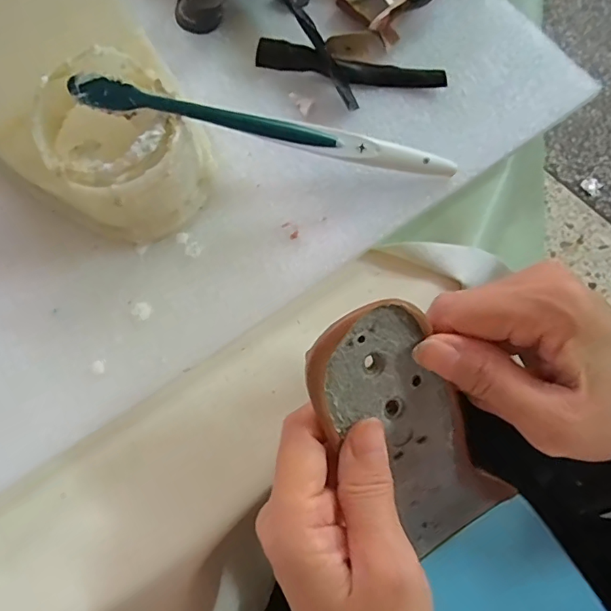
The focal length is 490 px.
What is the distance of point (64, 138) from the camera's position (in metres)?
0.243

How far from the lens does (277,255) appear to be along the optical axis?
251mm

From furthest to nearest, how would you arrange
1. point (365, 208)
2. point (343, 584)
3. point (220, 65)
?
1. point (220, 65)
2. point (365, 208)
3. point (343, 584)

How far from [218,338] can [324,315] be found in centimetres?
5.5

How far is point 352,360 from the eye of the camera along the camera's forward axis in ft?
0.590

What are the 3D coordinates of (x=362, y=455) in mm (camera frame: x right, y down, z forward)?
(21, 56, 180)

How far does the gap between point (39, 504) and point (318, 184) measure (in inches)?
8.13

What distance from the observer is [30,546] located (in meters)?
0.218

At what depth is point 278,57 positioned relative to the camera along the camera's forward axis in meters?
0.280

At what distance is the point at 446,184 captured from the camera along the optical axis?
0.258 m

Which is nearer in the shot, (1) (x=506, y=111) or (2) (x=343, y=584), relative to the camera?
(2) (x=343, y=584)

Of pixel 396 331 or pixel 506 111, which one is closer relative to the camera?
pixel 396 331

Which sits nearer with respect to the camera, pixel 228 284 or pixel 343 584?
pixel 343 584

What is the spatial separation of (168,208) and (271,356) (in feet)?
0.295

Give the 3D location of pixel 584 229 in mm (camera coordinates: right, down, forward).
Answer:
(575, -156, 999)

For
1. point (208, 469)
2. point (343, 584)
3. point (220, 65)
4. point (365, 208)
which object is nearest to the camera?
point (343, 584)

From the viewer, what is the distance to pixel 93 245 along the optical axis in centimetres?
26.1

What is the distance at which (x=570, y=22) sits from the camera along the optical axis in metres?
1.166

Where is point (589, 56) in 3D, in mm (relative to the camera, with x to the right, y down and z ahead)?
(658, -576, 1124)

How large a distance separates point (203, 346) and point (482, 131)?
0.190m

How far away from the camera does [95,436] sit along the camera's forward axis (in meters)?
0.230

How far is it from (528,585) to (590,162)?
1.028 metres

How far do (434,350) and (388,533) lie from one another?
6.6cm
